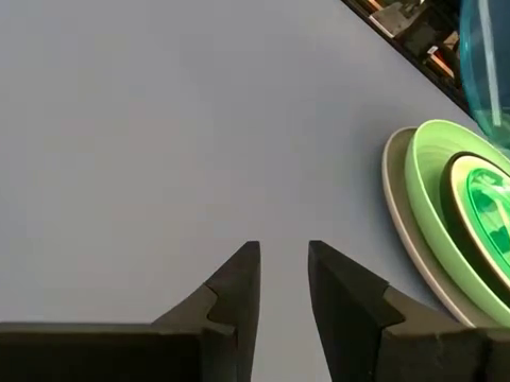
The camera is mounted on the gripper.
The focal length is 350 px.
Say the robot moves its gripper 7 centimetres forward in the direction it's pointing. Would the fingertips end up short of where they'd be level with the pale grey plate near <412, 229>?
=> Yes.
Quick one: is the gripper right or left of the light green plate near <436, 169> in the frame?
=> left
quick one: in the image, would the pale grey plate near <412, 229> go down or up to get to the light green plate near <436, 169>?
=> up
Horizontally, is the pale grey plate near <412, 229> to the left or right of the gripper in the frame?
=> right
